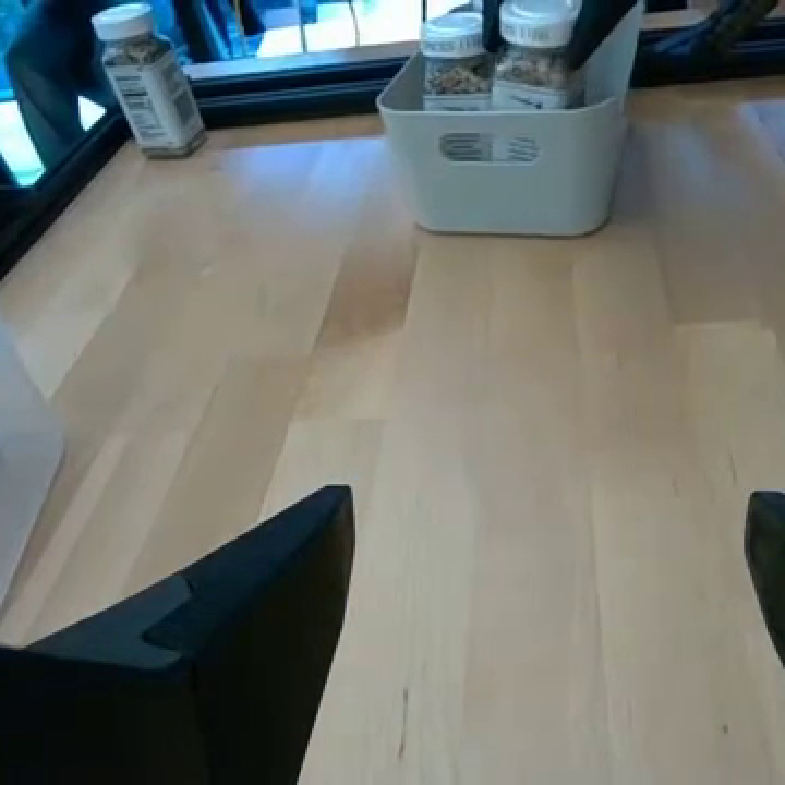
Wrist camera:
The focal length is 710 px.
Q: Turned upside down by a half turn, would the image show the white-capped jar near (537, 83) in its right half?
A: No
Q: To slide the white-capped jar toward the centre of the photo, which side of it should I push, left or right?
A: Right
